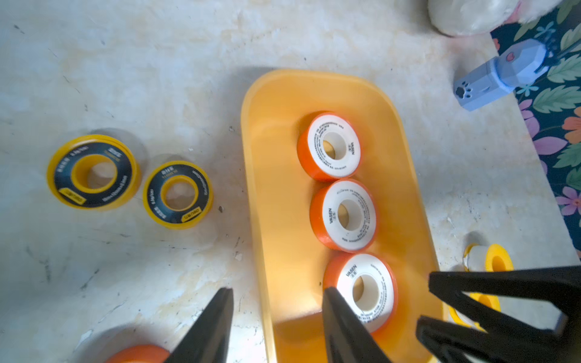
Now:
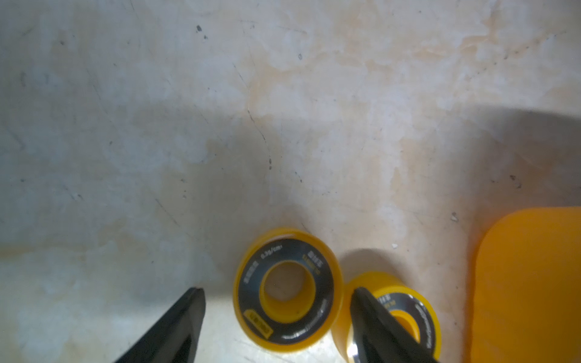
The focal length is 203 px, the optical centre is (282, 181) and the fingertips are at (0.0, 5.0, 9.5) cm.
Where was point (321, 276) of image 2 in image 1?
[121, 162]
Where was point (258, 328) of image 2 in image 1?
[72, 198]
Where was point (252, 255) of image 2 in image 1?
[63, 154]
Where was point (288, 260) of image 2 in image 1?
[93, 154]
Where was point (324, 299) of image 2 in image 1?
[124, 176]
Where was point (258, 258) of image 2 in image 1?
[68, 156]
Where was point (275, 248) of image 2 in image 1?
[82, 148]
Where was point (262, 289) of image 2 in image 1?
[74, 174]
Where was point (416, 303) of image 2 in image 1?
[193, 170]
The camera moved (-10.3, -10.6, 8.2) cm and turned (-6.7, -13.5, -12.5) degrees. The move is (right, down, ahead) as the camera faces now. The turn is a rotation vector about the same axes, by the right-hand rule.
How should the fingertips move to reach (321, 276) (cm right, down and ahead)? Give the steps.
Match in image 1: (121, 162)
Lens distortion: small
With the camera's turn undone = (121, 162) rotated by (6.7, 13.5, 12.5) degrees = (194, 116)
Parallax in y = 116 − 276 = -160 px
Pixels from centre = 116 − 181 = -65 px
Depth = (focal length × move down − pixels from centre × move ahead) ÷ parallax = (203 × (-10.6) − (-65) × 8.2) ÷ (-160) = (-2151.8 − (-533)) ÷ (-160) = -1618.8 ÷ (-160) = 10.1 cm
Right of the camera ≈ 1.9 cm
Down from the camera ≈ 4.4 cm
Offset = (right, down, depth) − fingertips = (1.9, 4.4, 10.1) − (0.0, 5.0, 9.5) = (1.9, -0.6, 0.6) cm
Between the fingers? maybe
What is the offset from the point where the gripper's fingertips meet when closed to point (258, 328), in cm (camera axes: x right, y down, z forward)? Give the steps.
Match in image 1: (72, 198)
Lens distortion: small
With the camera's turn undone = (72, 198) rotated by (6.7, 13.5, 12.5) degrees = (155, 140)
Parallax in y = 140 − 328 = -188 px
Pixels from centre = 140 − 181 = -41 px
Depth = (focal length × move down − pixels from centre × move ahead) ÷ parallax = (203 × (-10.6) − (-41) × 8.2) ÷ (-188) = (-2151.8 − (-336.2)) ÷ (-188) = -1815.6 ÷ (-188) = 9.7 cm
Right of the camera ≈ -1.2 cm
Down from the camera ≈ 6.5 cm
Offset = (right, down, depth) − fingertips = (-1.2, 6.5, 9.7) − (0.0, 5.0, 9.5) = (-1.2, 1.5, 0.2) cm
Between the fingers? maybe
